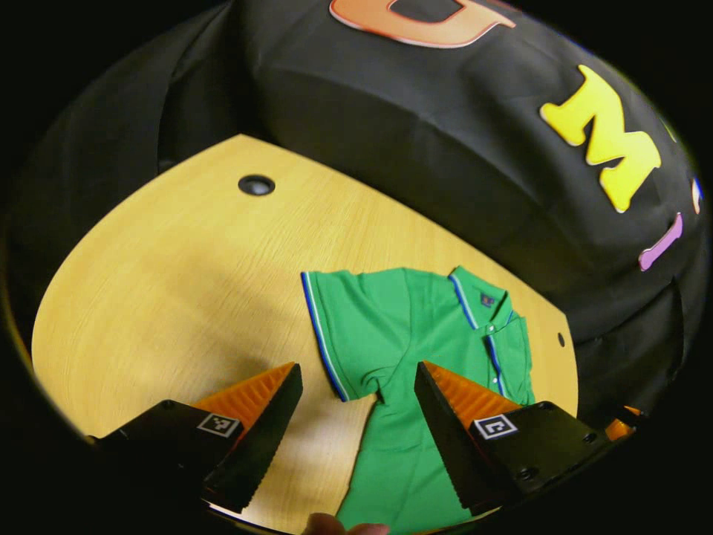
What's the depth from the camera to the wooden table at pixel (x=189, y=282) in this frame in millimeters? 184 mm
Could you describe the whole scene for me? A wide-angle view looks past two black and orange gripper jaws at a light wooden table with a green polo shirt spread on it. Behind the table is black fabric decorated with colourful letters, including a yellow M. The edges of the view are dark and curved.
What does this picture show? A green short-sleeved polo shirt lies on a light wooden table in front of a two-jawed gripper, with black fabric behind it.
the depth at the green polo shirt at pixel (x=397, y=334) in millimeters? 245 mm
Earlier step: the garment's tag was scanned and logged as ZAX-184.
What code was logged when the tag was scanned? ZAX-184
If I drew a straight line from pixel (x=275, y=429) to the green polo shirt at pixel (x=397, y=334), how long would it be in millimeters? 182 mm
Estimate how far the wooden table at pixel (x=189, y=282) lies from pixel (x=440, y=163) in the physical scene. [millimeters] 390 mm
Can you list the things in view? I can see a green polo shirt, a wooden table, two gripper jaws, black fabric, colourful letters and what looks like a fingertip.
